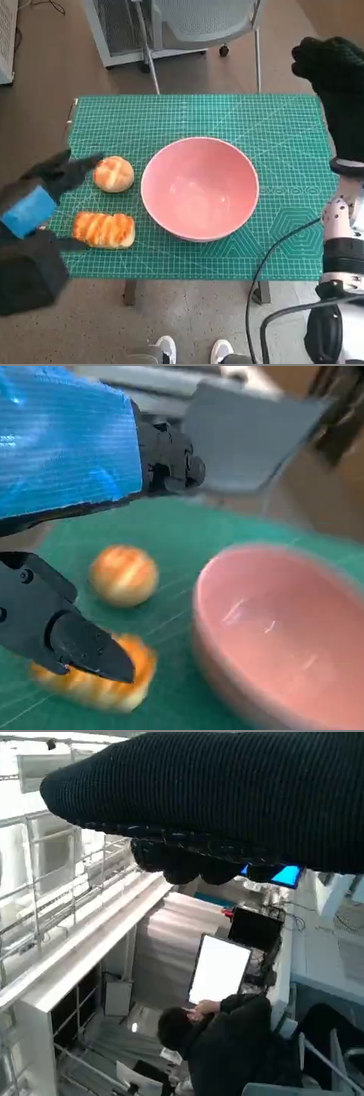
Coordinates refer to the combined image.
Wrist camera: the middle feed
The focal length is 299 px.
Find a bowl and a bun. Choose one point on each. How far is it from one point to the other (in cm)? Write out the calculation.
Bowl: pixel (291, 631), depth ≈ 34.0 cm
Bun: pixel (123, 575), depth ≈ 33.0 cm
Difference in the image plane ≈ 20.2 cm
Depth difference = 34.0 − 33.0 = 1.0 cm
Straight-line distance = √(difference in the image plane² + depth difference²) = √(20.2² + 1.0²) = 20.2 cm
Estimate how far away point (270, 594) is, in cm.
35.0
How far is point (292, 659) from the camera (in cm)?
32.2
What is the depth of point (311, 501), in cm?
191.6
